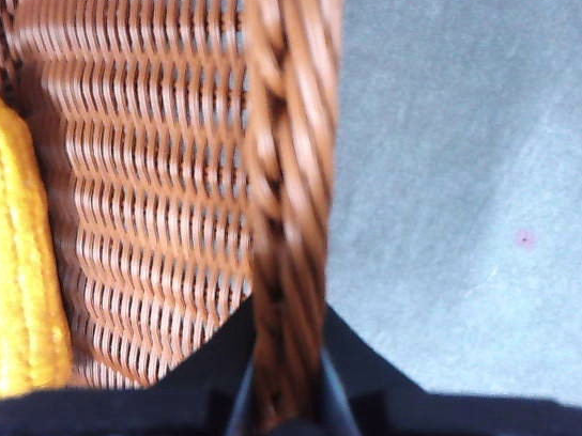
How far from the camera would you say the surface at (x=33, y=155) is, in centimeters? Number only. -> 20.3
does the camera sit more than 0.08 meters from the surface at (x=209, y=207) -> Yes.
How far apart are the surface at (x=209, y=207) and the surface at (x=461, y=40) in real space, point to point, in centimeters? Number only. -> 18.9
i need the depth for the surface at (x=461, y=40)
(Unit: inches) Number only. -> 10.7
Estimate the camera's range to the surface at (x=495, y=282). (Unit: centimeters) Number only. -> 29.2
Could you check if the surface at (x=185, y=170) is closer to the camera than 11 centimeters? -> No.
